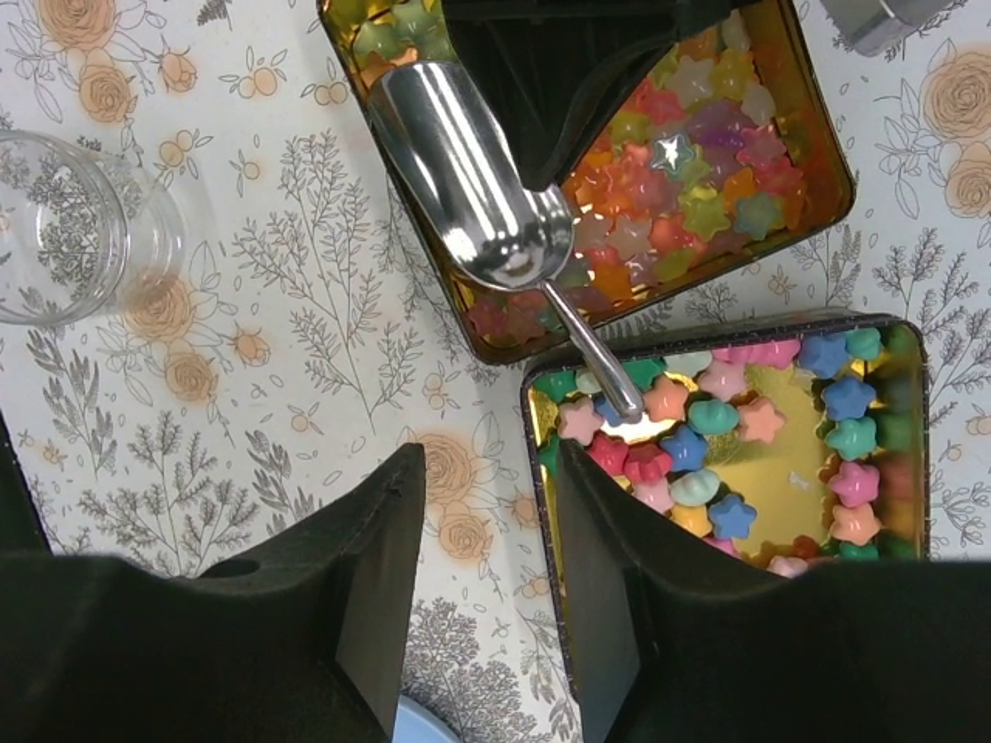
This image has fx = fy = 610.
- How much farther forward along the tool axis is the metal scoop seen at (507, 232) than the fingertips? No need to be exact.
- 13 cm.
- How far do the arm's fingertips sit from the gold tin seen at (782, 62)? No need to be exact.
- Close to 22 cm.
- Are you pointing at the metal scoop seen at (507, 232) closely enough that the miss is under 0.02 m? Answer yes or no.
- no
